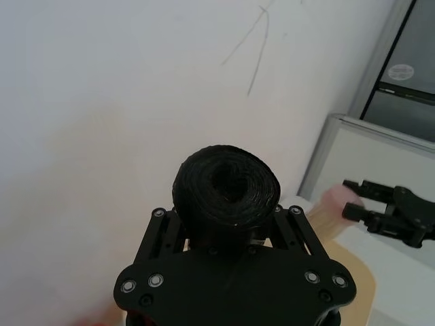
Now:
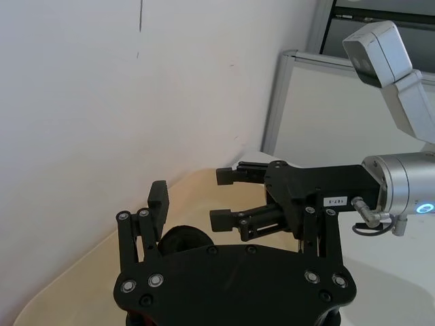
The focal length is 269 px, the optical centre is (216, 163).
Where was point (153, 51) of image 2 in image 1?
[251, 111]
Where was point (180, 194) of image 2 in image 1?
hidden
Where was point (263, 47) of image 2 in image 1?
[317, 110]
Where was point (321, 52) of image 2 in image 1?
[362, 118]
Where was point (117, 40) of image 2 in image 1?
[235, 103]
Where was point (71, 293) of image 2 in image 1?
hidden
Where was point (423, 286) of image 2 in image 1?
out of view
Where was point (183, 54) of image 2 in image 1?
[267, 114]
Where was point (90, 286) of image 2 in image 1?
hidden
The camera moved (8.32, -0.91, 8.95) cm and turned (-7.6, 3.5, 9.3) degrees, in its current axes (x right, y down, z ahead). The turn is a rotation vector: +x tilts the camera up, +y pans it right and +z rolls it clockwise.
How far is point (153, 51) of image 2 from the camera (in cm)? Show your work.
Match in image 1: (251, 111)
Lens distortion: small
Without the rotation = (251, 111) rotated by (7.6, -3.5, -9.3) degrees = (223, 69)
Parallax in x = 223 - 153 = 70 px
Pixels from centre = 223 - 216 = 7 px
Depth = (focal length * move right - pixels from centre * move ahead) / parallax = (269 * 8.32 - 7 * 8.95) / 70 = (2238.08 - 62.65) / 70 = 2175.43 / 70 = 31.1 cm
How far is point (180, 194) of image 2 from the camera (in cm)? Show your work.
Match in image 1: hidden, so can't triangulate
Depth by eye: about 45.6 cm
